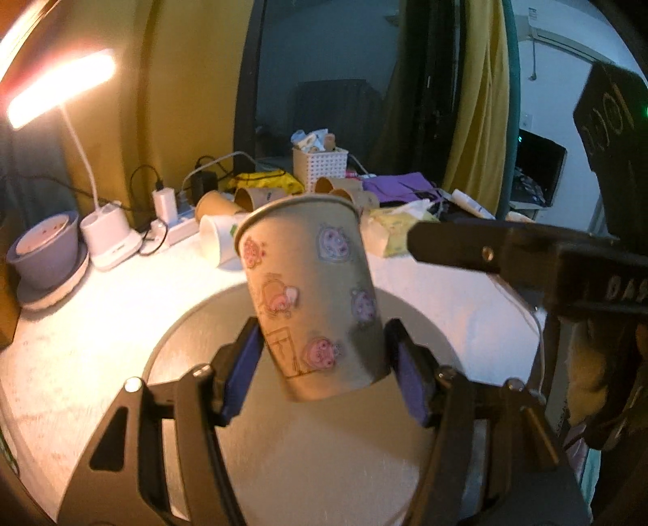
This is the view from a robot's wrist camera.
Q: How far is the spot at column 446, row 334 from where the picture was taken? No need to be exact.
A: 26 centimeters.
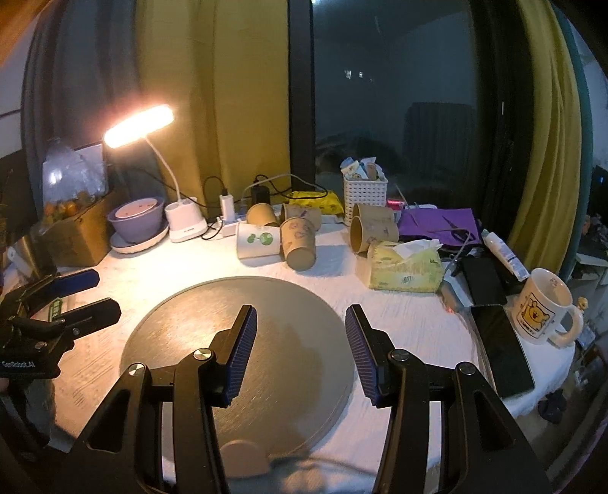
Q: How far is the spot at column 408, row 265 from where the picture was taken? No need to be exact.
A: 33 centimeters.
